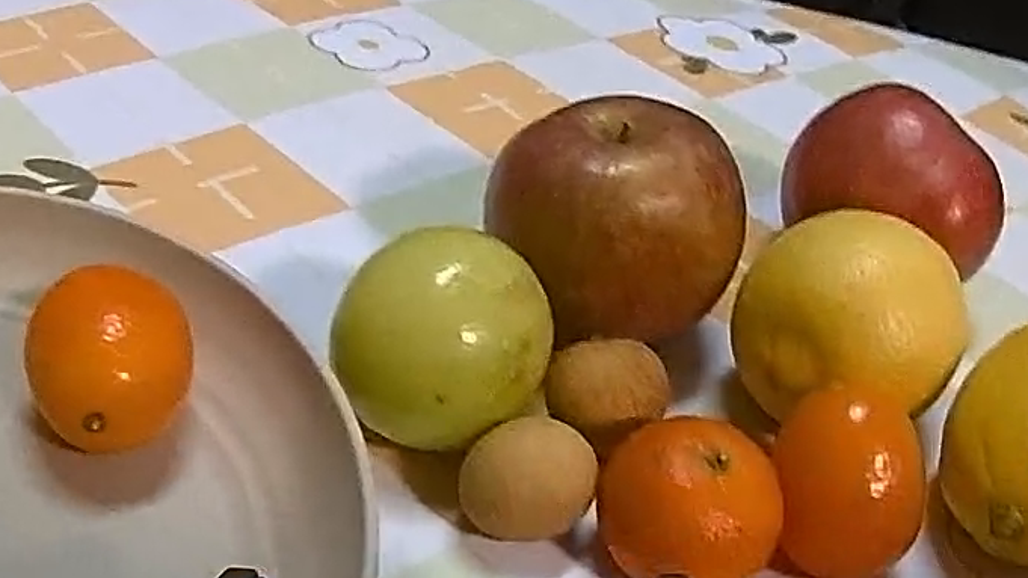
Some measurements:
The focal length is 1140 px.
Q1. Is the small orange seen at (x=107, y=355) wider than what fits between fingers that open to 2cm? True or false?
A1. true

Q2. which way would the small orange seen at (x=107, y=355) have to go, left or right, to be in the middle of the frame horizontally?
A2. right

